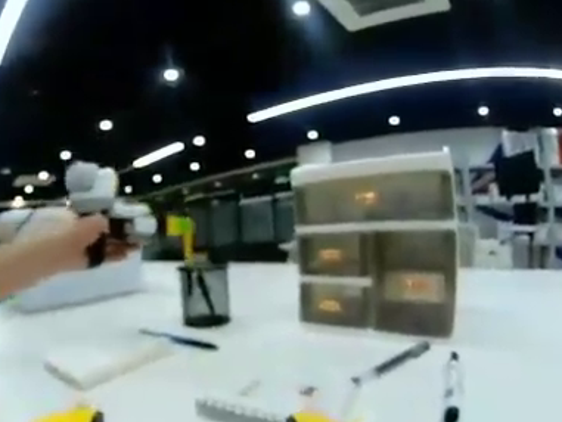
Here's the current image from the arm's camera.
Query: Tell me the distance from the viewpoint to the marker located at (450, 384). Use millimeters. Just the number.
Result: 226
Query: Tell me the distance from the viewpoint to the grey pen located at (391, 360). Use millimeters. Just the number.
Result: 291
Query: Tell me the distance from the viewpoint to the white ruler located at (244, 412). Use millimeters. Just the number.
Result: 195
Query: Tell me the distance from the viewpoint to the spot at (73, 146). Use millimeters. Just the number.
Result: 4202
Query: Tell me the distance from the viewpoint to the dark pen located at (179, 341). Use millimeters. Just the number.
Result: 378
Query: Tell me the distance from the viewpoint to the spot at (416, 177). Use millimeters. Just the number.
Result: 361
